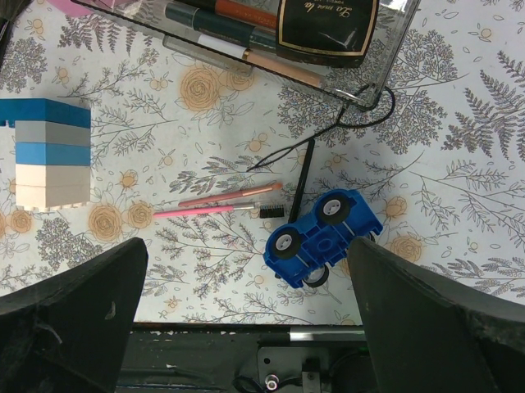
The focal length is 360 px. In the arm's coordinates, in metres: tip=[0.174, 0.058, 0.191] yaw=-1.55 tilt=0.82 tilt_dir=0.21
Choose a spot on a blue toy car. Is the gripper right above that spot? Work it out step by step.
Blue toy car: at (309, 241)
Spot straight below the gripper: (289, 204)
Offset right in the picture ≈ 0.020 m
Offset up in the picture ≈ -0.028 m
Picture right, in the arm's axes = (cos(yaw), sin(yaw)) = (cos(-1.55), sin(-1.55)) = (0.021, -1.000)
Picture up, in the arm's axes = (-sin(yaw), cos(yaw)) = (1.000, 0.021)
Move = offset right × picture right + offset up × picture up = 0.020 × (0.021, -1.000) + (-0.028) × (1.000, 0.021) = (-0.028, -0.021) m
New position = tip + move = (0.174, 0.058) + (-0.028, -0.021) = (0.146, 0.037) m
Length of the move = √((-0.028)² + (-0.021)²) = 0.035 m
Lined up (within 0.02 m)? 0.035 ≥ 0.02, so no
